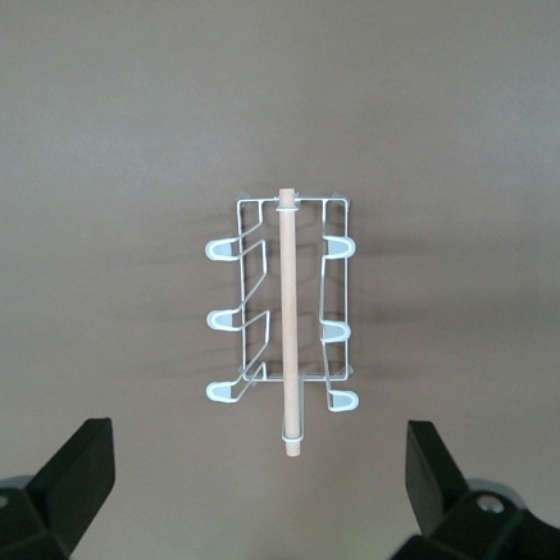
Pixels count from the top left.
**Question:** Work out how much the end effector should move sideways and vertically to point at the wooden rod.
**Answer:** 0.5 cm right and 9.8 cm up, roughly.

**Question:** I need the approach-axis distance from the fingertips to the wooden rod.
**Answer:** 27.4 cm.

